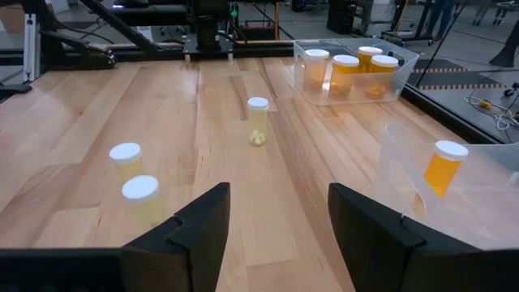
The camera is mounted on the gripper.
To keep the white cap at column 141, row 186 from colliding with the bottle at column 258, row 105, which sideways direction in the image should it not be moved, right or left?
Right

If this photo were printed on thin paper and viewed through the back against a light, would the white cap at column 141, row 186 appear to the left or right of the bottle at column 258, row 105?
Right

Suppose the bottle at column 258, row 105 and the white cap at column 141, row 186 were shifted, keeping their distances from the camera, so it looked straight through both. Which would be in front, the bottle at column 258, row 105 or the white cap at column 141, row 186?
The white cap

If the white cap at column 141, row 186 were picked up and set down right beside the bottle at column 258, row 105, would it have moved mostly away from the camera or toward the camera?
Away from the camera

